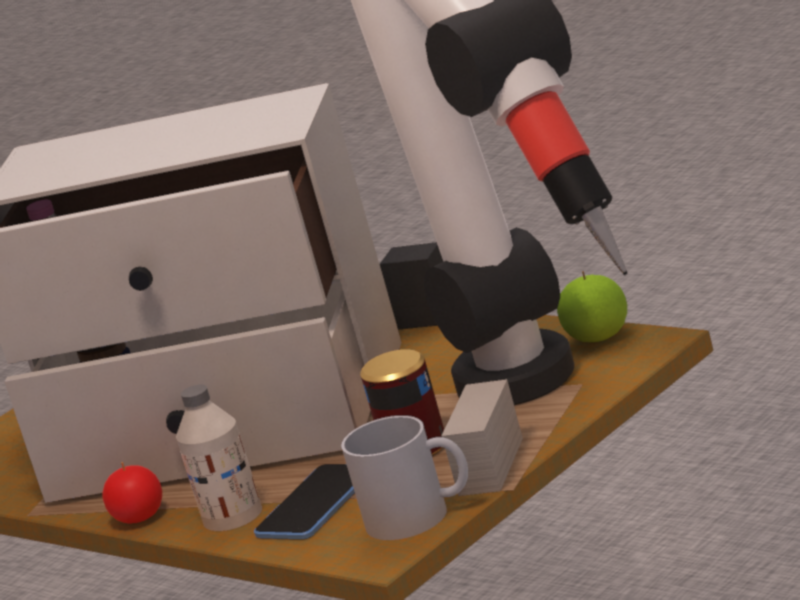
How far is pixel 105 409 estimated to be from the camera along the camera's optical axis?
11.079ft

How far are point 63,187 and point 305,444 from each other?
0.407 m

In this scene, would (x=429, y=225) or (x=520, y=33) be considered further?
(x=429, y=225)

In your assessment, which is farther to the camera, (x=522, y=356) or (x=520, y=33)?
(x=522, y=356)

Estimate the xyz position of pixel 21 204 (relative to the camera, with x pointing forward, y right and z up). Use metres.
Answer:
(3.515, -0.451, 0.114)

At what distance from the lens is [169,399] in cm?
336.1

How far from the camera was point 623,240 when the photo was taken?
5.376 m

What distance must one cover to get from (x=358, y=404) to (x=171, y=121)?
16.58 inches

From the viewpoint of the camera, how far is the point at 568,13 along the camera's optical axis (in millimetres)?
6721

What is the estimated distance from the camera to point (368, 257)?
11.594 feet

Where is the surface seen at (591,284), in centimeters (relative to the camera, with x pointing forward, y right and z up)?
(344.3, 22.3, 1.8)

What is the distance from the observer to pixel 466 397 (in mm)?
3238

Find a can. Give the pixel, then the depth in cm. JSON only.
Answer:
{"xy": [402, 390], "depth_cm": 326.0}

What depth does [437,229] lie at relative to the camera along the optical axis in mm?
3347

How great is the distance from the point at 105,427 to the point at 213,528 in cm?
20.7

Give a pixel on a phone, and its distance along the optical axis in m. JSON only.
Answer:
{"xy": [309, 504], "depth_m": 3.248}

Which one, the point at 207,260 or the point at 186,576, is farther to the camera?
the point at 186,576

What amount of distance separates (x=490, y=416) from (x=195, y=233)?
402 mm

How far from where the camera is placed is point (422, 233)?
567.1cm
